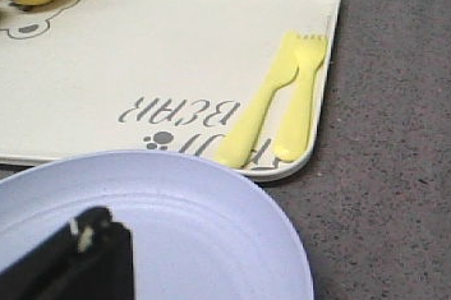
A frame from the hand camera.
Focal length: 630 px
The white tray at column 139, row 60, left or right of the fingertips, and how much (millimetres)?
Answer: left: 151 millimetres
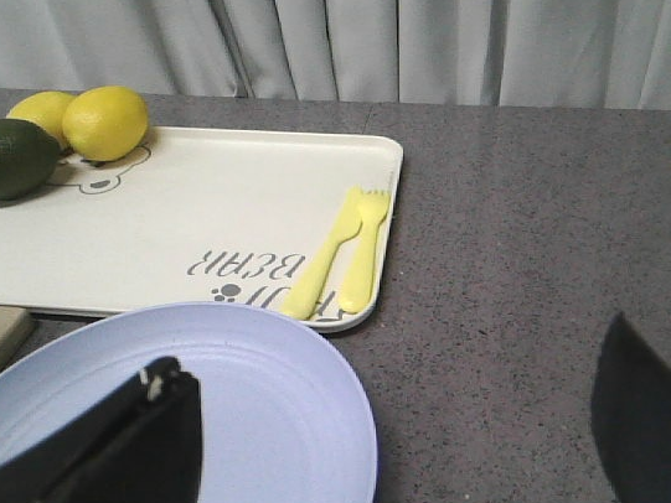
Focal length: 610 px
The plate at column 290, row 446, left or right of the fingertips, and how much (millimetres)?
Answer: left: 52 millimetres
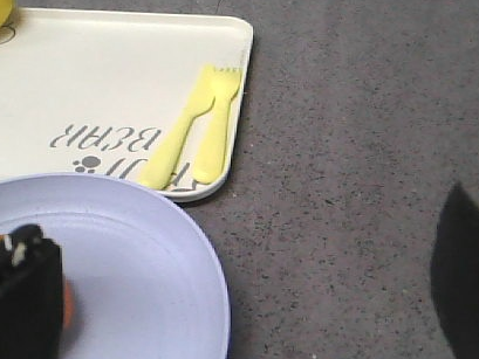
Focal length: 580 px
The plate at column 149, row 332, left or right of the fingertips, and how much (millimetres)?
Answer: left: 49 millimetres
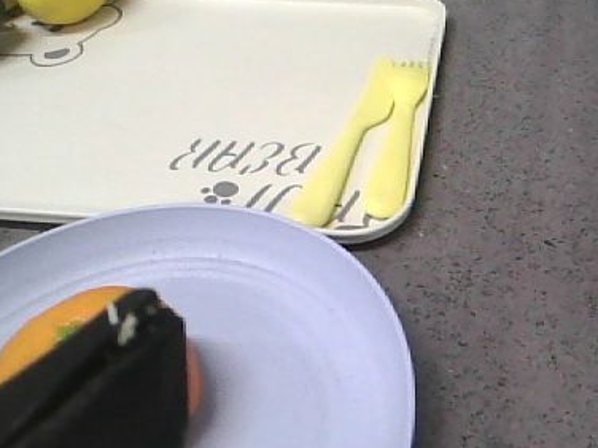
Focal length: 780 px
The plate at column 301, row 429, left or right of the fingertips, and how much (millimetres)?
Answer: left: 50 millimetres
